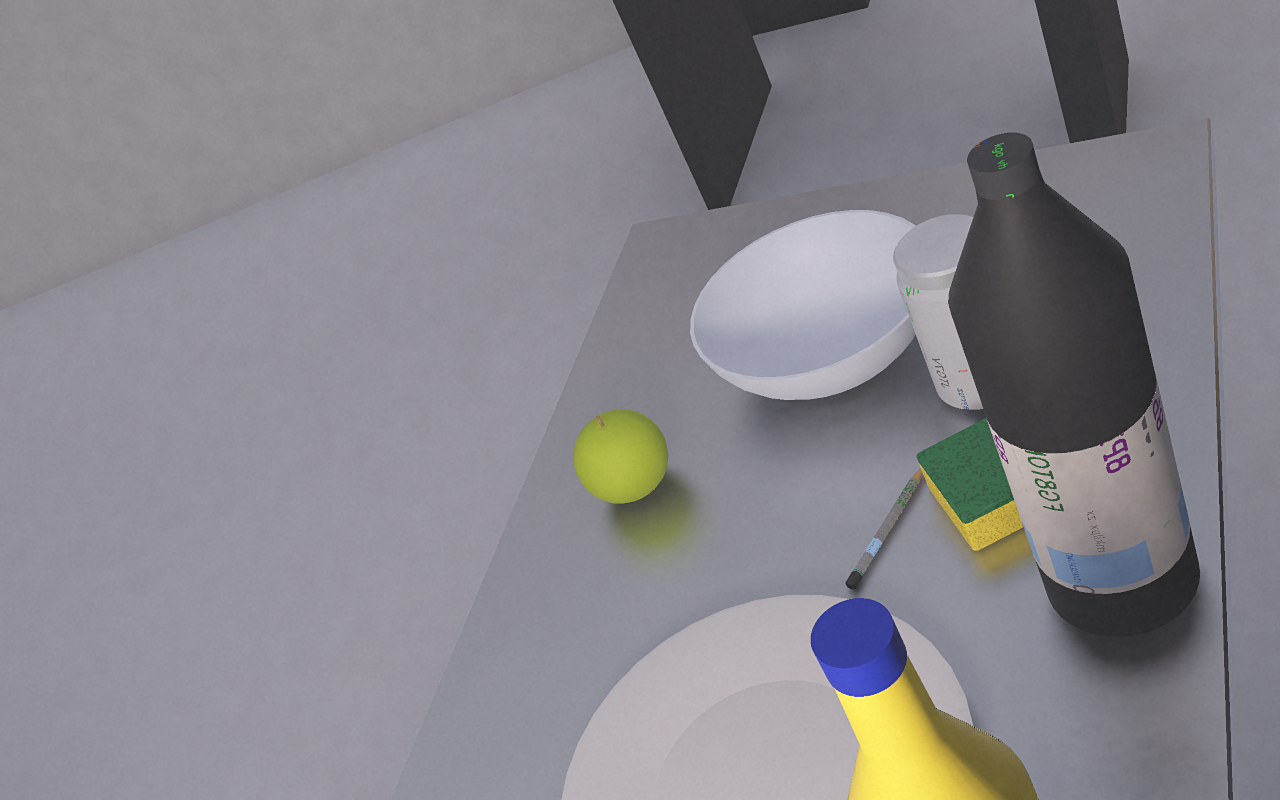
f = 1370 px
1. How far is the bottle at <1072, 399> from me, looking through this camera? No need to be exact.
67 centimetres or so.
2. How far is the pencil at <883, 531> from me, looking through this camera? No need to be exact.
91 centimetres or so.
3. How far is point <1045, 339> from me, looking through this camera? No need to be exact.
64 centimetres or so.
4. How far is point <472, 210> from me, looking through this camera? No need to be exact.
282 centimetres or so.
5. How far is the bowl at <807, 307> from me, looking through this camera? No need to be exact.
111 centimetres or so.
